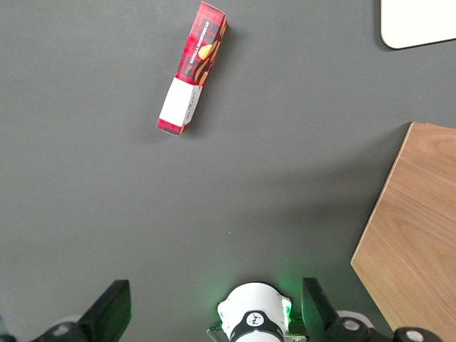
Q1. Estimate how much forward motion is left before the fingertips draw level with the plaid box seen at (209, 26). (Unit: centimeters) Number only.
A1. 34.4

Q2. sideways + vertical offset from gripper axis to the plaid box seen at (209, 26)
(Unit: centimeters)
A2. 2.8 to the left / 25.0 up

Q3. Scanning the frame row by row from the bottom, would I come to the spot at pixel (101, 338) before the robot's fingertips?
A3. yes

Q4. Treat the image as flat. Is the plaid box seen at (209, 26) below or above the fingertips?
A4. above

